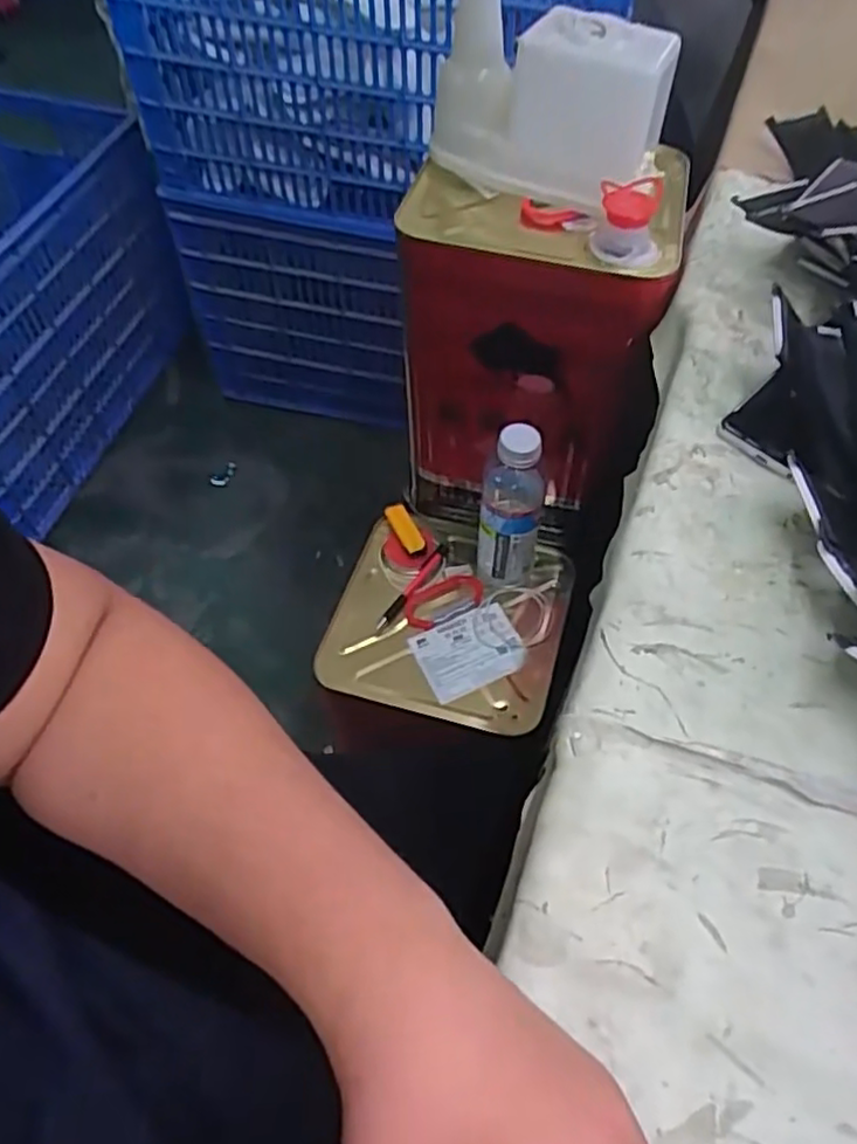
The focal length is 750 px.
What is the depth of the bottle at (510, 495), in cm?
78.1
